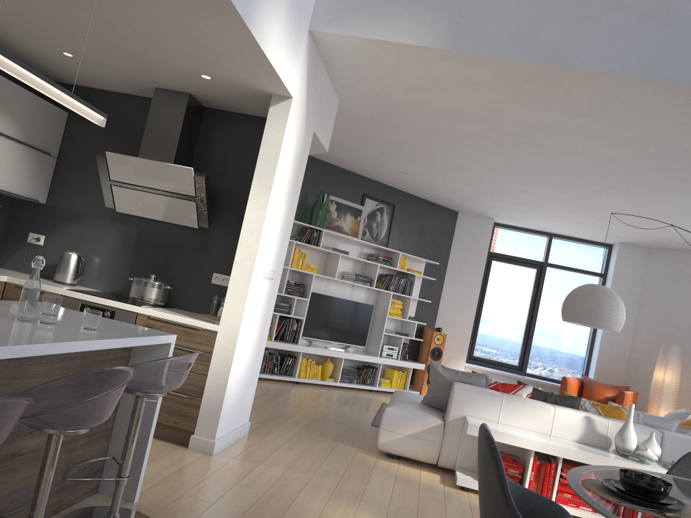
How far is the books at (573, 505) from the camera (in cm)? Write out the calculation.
Endpoints: (555, 500), (595, 510)
Physical span ≈ 30.7 cm
Apparent span = √((595 − 555)² + (510 − 500)²) = 41 px
Focal length ≈ 600 px
Depth = focal length × physical span / apparent span = 600 × 30.7 / 41 = 449.3 cm
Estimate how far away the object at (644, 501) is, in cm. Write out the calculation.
Endpoints: (601, 479), (686, 508)
Physical span ≈ 29.6 cm
Apparent span = √((686 − 601)² + (508 − 479)²) = 90 px
Depth = focal length × physical span / apparent span = 600 × 29.6 / 90 = 197.3 cm
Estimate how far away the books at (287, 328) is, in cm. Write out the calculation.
Endpoints: (287, 317), (285, 341)
Physical span ≈ 31.3 cm
Apparent span = √((287 − 285)² + (341 − 317)²) = 24 px
Depth = focal length × physical span / apparent span = 600 × 31.3 / 24 = 782.5 cm
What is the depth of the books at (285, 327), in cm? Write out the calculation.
Endpoints: (286, 317), (280, 340)
Physical span ≈ 30.6 cm
Apparent span = √((286 − 280)² + (340 − 317)²) = 24 px
Depth = focal length × physical span / apparent span = 600 × 30.6 / 24 = 765.0 cm
